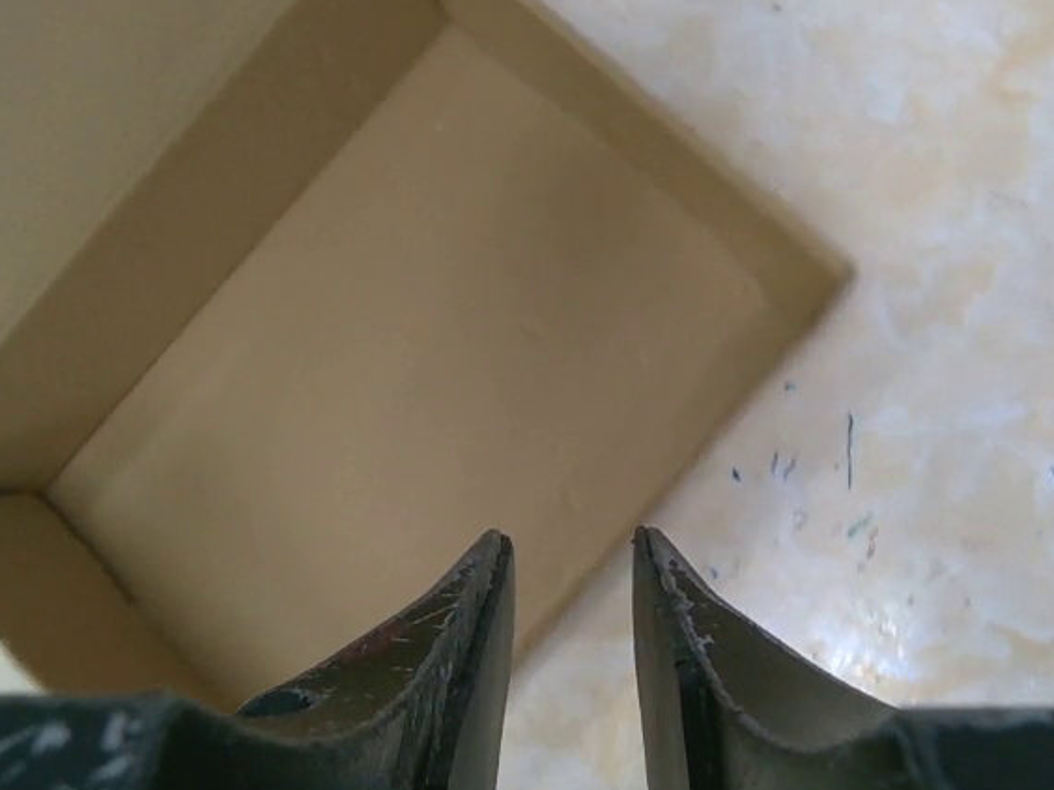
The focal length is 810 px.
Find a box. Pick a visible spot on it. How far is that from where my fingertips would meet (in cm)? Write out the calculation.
Where the fingertips would meet: pixel (573, 546), depth ≈ 14.9 cm
Box: pixel (415, 322), depth ≈ 29.7 cm
Forward = object depth - fingertip depth = 29.7 - 14.9 = 14.8 cm
Right of the fingertips ≈ -6.2 cm
Down from the fingertips ≈ -6.2 cm
Total distance = √(forward² + right² + down²) = √(14.8² + (-6.2)² + (-6.2)²) = 17.2 cm
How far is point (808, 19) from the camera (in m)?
0.283
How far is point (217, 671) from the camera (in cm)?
30.1
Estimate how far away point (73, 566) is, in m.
0.299
